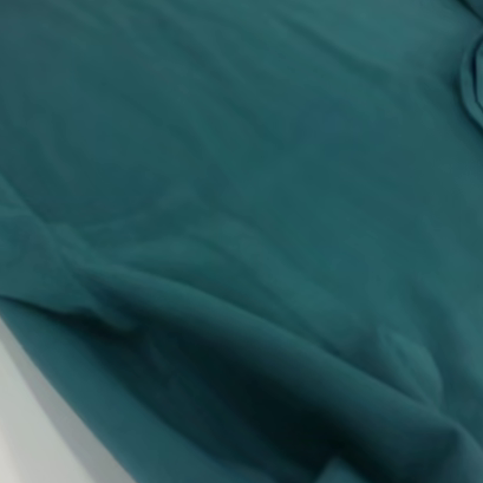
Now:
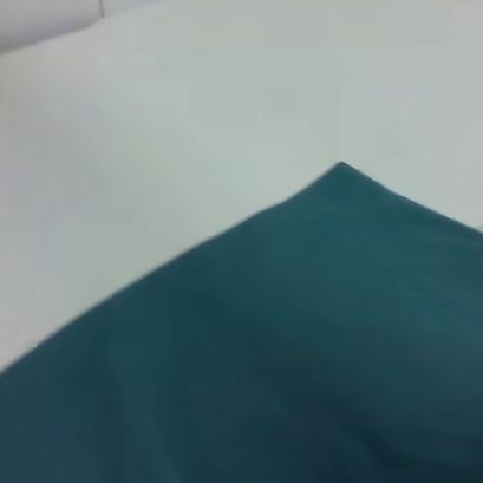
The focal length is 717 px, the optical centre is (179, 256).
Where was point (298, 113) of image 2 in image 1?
out of view
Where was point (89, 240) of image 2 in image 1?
out of view
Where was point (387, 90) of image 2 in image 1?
out of view
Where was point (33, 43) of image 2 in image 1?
out of view
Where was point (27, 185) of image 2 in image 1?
out of view
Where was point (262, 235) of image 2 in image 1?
out of view
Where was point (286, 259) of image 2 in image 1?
out of view
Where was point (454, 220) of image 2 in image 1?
out of view
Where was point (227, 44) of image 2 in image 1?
out of view
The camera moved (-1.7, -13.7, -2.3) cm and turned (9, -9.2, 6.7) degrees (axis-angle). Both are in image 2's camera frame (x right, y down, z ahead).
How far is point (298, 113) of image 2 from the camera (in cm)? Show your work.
Same point in image 1: out of view, so can't triangulate
Depth ≈ 69.6 cm
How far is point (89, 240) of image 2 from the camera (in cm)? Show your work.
Same point in image 1: out of view, so can't triangulate
Depth ≈ 56.0 cm
